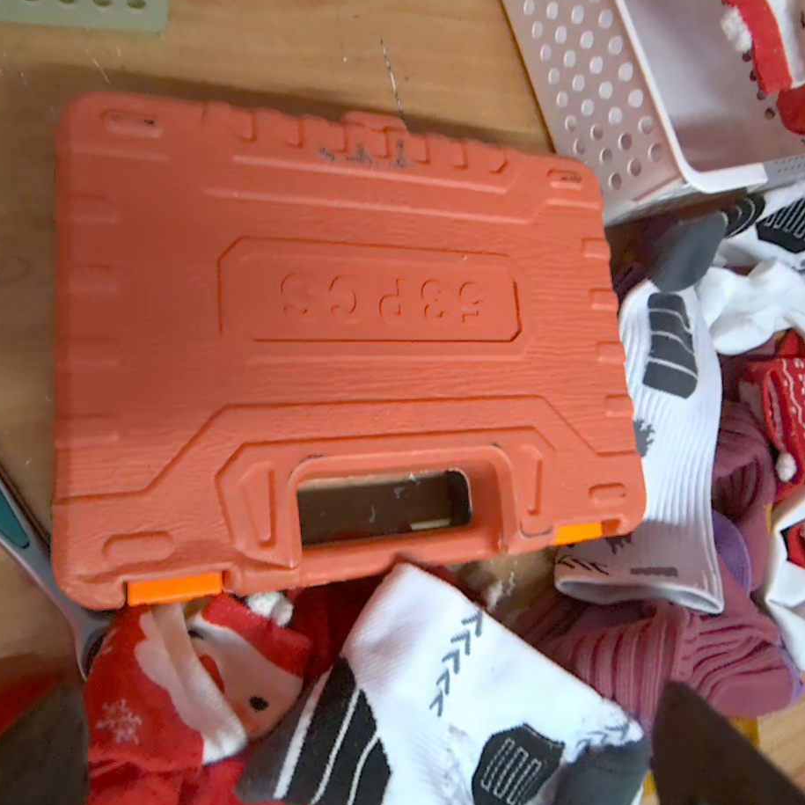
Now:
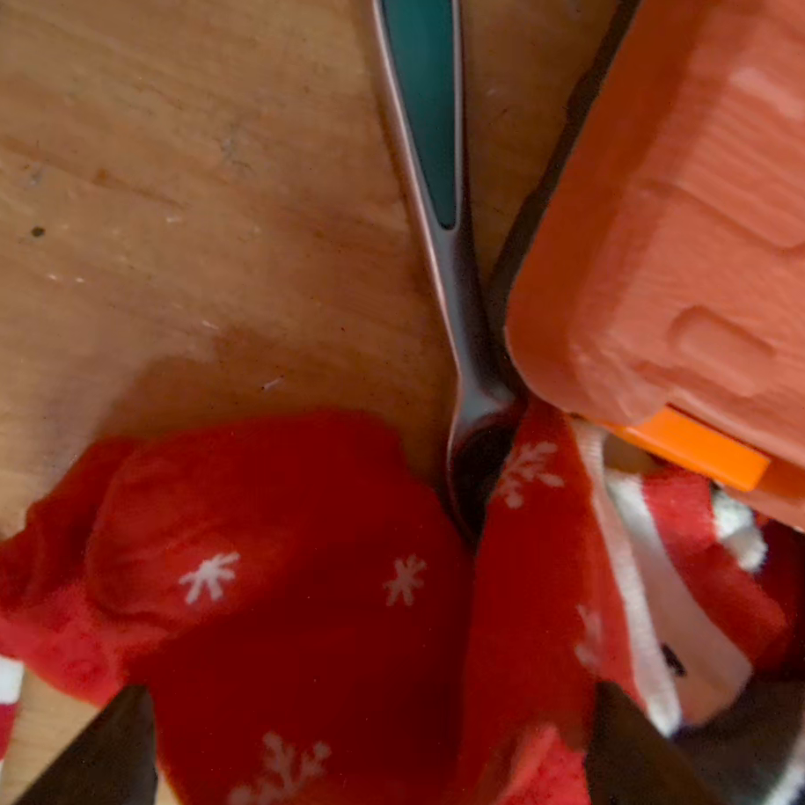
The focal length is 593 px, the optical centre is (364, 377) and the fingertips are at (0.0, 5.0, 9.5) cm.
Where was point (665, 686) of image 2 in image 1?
[224, 721]
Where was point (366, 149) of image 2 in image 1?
out of view
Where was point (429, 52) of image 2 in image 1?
out of view
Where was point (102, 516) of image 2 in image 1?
out of view
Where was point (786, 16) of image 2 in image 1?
[81, 412]
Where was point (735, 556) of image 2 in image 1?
[275, 621]
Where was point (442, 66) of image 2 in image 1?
out of view
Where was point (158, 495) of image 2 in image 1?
out of view
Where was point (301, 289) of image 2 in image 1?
out of view
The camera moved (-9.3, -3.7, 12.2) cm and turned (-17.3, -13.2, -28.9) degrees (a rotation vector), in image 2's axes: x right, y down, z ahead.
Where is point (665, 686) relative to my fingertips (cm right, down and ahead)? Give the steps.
In image 1: (224, 721)
Lens distortion: small
Corrected for the turn = (224, 721) rotated by (17.3, 13.2, 28.9) degrees = (279, 447)
Parallax in x = 279 − 665 = -386 px
Pixels from centre = 279 − 364 = -85 px
Depth = (focal length × move right − pixels from centre × move ahead) / parallax = (593 × (-9.3) − (-85) × 12.2) / (-386) = (-5514.9 − (-1037)) / (-386) = -4477.9 / (-386) = 11.6 cm
Right of the camera ≈ 5.9 cm
Down from the camera ≈ 5.7 cm
From the fingertips = (right, down, depth) − fingertips = (5.9, 5.7, 11.6) − (0.0, 5.0, 9.5) = (5.9, 0.7, 2.1) cm
Between the fingers? no
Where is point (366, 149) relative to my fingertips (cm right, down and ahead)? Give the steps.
In image 1: out of view, so can't triangulate
Depth ≈ 13.8 cm
Right of the camera ≈ 0.0 cm
Down from the camera ≈ -5.0 cm
From the fingertips = (right, down, depth) − fingertips = (0.0, -5.0, 13.8) − (0.0, 5.0, 9.5) = (0.0, -10.0, 4.3) cm
Between the fingers? no
